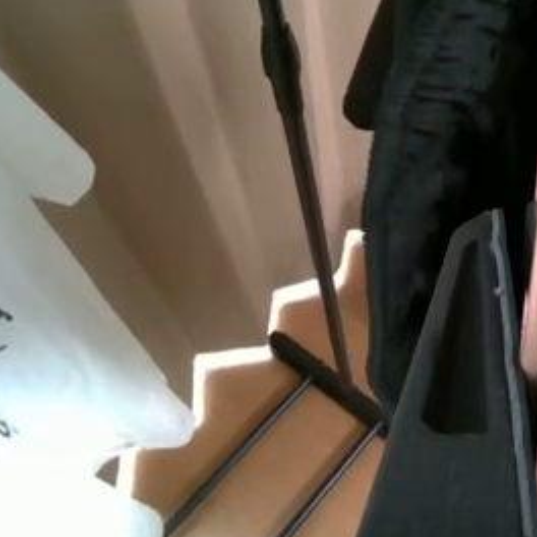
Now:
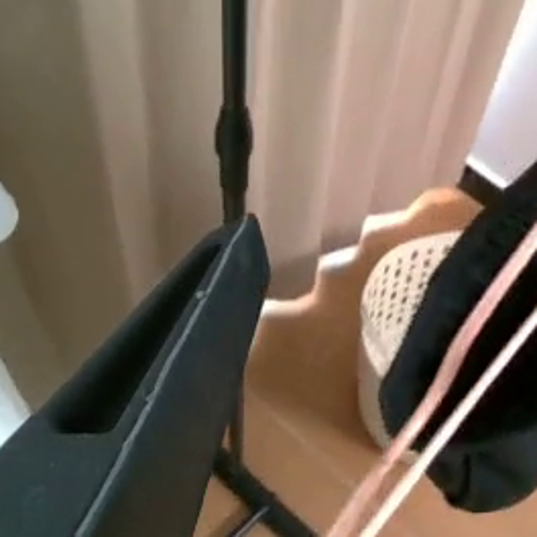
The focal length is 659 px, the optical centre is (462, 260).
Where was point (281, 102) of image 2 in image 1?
[330, 20]
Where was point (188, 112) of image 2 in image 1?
[239, 45]
